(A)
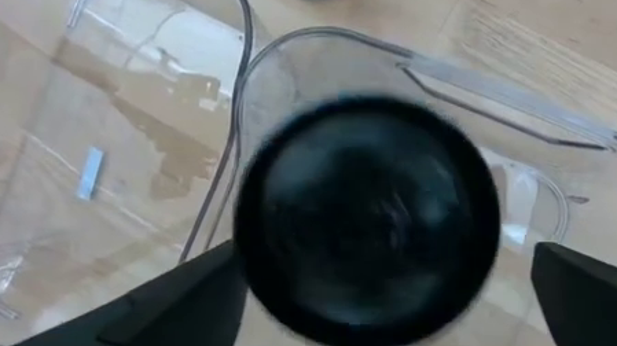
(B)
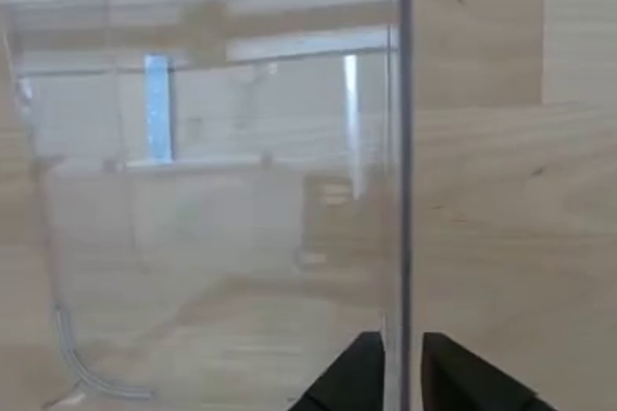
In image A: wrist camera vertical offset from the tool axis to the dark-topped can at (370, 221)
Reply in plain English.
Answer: Offset is 0.5 inches up.
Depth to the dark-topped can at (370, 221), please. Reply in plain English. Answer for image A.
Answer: Somewhere near 3.8 inches.
